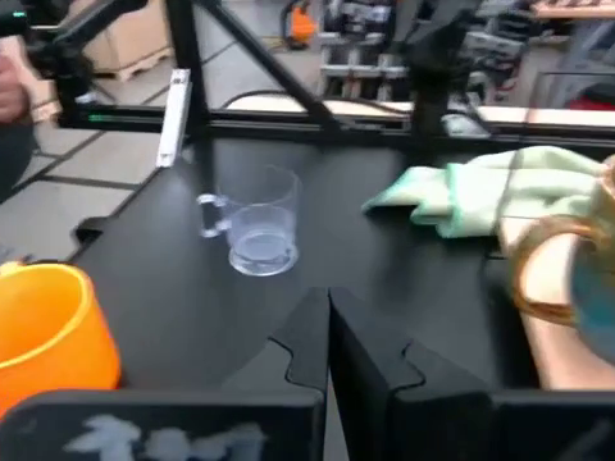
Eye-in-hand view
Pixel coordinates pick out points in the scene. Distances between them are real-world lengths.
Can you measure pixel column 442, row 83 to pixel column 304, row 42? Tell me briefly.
I'd say 3236 mm.

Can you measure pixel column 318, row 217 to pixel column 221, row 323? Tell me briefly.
I'd say 177 mm.

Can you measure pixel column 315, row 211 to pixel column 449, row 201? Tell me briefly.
I'd say 144 mm.

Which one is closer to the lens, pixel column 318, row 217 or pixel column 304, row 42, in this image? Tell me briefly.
Pixel column 318, row 217.

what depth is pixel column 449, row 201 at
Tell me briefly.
Roughly 440 mm from the viewpoint.

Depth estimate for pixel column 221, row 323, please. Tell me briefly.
Roughly 353 mm.

